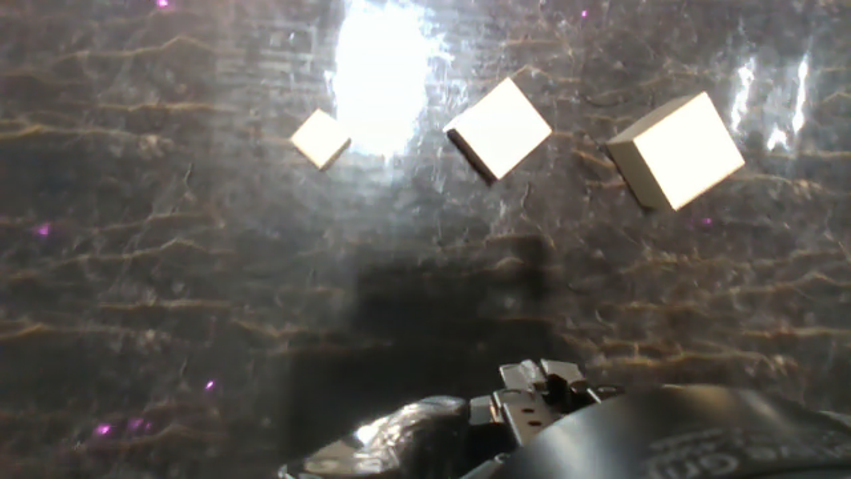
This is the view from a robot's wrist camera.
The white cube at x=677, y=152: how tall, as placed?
It's 5.8 centimetres tall.
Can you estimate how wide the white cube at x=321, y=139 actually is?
3.2 centimetres, roughly.
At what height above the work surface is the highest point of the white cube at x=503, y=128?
Its top is 4.9 centimetres up.
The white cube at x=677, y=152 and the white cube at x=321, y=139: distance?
25.1 centimetres
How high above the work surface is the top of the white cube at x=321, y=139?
It reaches 3.2 centimetres.
